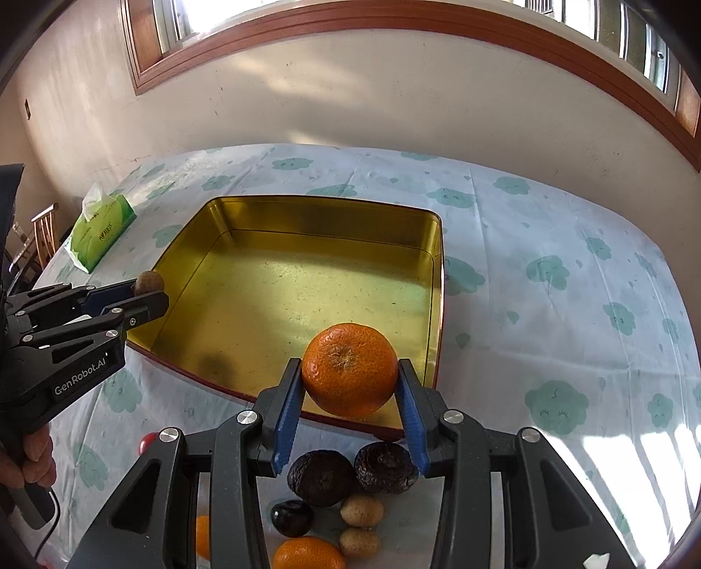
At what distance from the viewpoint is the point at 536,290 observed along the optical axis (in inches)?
8.56

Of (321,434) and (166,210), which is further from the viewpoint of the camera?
(166,210)

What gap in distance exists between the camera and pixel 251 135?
552 mm

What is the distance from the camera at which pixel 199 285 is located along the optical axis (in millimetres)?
244

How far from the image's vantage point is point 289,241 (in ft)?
0.88

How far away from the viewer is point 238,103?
1.585 ft

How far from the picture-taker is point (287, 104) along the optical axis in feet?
1.54

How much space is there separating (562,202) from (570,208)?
0.02m

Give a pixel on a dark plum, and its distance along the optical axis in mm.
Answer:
[292, 519], 113 mm

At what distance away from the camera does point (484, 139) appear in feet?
1.33

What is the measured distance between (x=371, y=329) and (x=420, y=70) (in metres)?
0.49

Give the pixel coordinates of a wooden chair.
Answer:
(44, 237)

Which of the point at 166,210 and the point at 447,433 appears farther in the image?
the point at 166,210

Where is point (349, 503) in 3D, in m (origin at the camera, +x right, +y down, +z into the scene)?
(0.001, 0.117, 0.120)

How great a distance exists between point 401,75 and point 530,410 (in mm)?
535

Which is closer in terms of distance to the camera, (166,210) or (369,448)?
(369,448)

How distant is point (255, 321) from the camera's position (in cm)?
21.6

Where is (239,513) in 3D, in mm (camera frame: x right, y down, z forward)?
(-23, 45, 39)

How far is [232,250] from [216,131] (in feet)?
1.76

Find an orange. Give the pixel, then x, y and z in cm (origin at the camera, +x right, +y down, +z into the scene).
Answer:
(349, 369), at (0.1, 2.7, 10.0)
